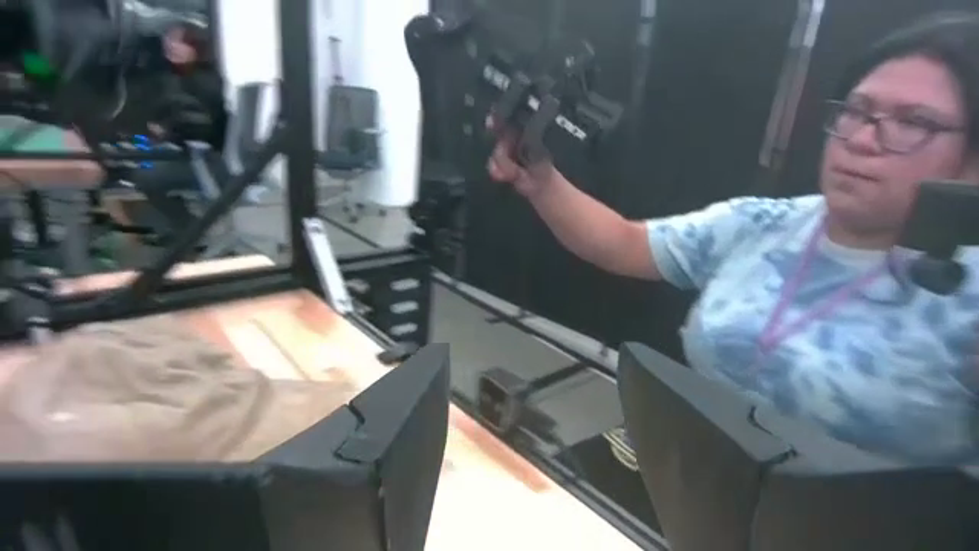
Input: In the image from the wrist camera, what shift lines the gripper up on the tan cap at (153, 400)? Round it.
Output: left 9 in; down 5 in
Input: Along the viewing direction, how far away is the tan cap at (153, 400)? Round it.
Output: 13 in
